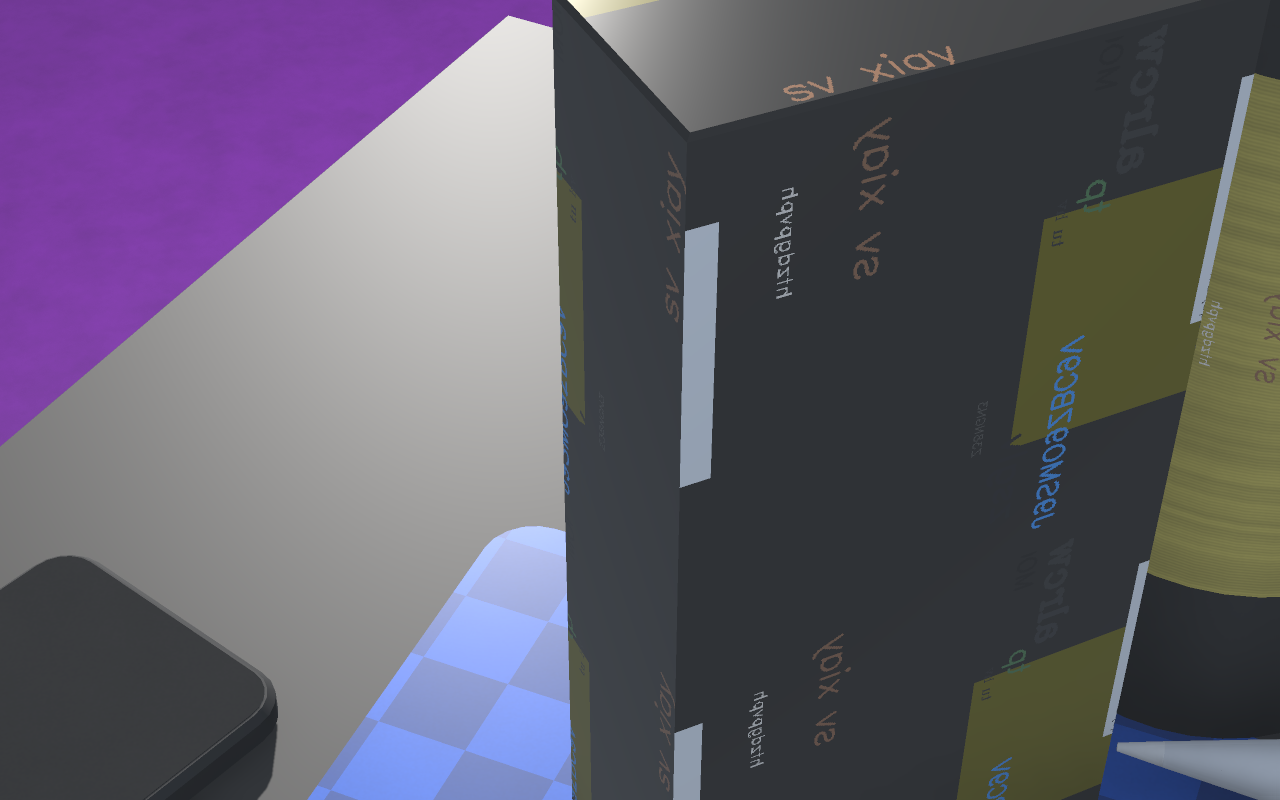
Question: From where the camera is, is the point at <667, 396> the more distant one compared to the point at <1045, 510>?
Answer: No

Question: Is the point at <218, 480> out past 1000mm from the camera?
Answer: No

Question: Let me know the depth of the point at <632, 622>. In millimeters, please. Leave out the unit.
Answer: 327

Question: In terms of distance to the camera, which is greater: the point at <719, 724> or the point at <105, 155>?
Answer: point at <105, 155>

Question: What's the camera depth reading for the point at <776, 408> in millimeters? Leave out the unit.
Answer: 291

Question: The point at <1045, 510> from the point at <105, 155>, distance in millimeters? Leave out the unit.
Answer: 1992

